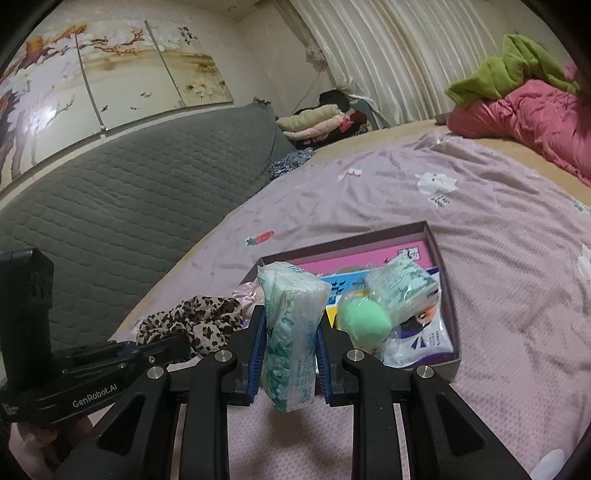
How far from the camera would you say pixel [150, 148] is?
Maybe 72.5 cm.
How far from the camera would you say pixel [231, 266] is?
Maybe 50.0 cm.
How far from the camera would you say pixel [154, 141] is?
Maybe 74.6 cm.
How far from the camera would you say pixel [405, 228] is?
Maybe 30.8 cm.
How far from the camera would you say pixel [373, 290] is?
Maybe 21.2 cm.
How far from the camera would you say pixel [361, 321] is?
Maybe 16.7 cm.
